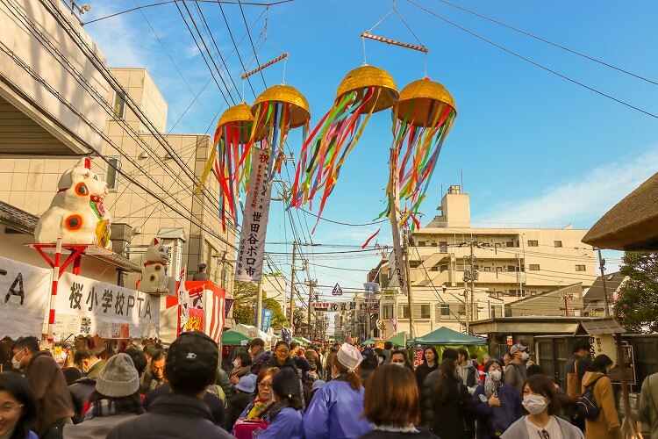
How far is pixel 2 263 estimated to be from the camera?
268 inches

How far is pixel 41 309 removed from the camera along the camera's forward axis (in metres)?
7.65

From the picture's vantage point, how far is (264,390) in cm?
437

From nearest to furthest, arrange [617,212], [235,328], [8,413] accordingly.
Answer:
[8,413]
[617,212]
[235,328]

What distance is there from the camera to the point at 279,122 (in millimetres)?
8734

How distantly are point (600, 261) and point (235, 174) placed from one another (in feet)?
25.7

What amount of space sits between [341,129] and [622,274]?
1782 cm

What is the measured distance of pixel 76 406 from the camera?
4.43 m

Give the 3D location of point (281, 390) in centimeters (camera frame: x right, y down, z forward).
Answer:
(-35, 124, 386)

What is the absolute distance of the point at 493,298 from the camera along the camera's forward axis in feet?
160

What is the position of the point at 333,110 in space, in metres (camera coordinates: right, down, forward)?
(0.07, -1.66, 8.09)

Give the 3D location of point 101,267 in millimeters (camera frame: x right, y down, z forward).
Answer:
(-6838, 1436, 16016)

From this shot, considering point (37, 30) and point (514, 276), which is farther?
point (514, 276)

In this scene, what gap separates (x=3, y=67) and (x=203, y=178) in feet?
10.7

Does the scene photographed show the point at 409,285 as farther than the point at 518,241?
No

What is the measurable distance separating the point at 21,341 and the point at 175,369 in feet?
14.0

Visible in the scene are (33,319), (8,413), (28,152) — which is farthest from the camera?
(28,152)

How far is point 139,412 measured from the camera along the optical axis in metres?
2.98

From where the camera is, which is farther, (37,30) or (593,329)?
(593,329)

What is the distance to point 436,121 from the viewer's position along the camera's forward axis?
8.72 metres

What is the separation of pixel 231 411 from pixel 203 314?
10.2 metres

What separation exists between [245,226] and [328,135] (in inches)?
102

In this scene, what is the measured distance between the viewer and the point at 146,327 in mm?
12805
